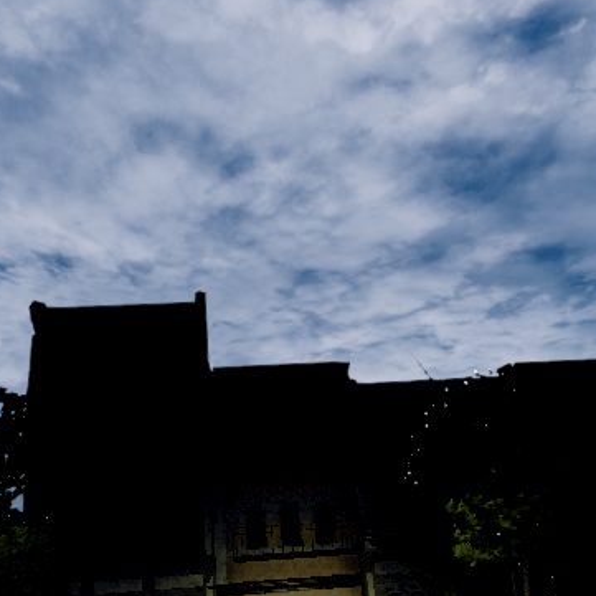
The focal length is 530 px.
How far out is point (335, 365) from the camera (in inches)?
642

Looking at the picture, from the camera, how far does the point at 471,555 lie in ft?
34.0

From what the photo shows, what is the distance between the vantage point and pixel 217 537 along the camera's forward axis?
1415cm

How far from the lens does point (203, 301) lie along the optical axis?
52.2 feet

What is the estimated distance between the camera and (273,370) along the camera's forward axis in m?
16.2

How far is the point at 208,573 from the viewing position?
13709 millimetres

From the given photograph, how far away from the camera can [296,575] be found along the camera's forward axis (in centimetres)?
1424

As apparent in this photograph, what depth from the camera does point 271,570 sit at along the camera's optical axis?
14.2m

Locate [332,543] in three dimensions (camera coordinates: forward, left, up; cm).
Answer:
(1345, -83, -647)

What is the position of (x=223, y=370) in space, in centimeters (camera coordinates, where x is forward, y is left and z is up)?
(1572, 233, -232)

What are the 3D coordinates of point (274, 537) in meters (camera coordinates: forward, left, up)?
(14.52, 0.72, -6.86)

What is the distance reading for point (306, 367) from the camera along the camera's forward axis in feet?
53.1
